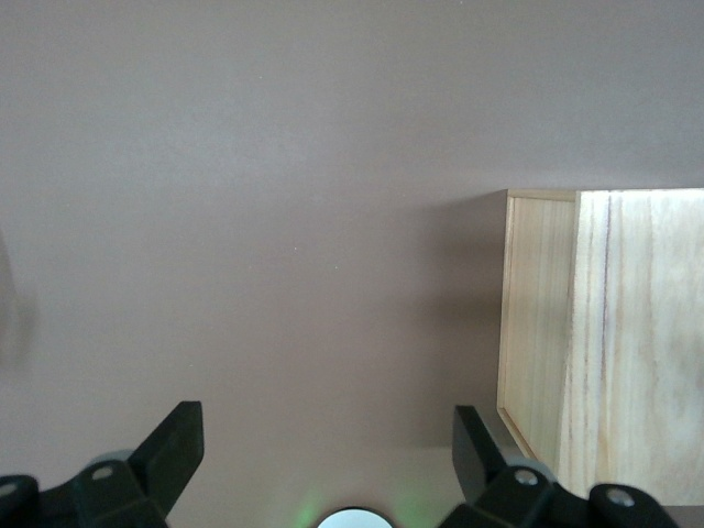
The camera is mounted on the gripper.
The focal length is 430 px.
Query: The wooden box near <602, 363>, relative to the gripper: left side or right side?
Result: right
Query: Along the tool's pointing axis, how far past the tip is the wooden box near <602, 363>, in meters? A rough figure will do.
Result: 0.27 meters
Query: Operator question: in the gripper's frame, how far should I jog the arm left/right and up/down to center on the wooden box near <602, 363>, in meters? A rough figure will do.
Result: right: 0.26 meters, down: 0.06 meters
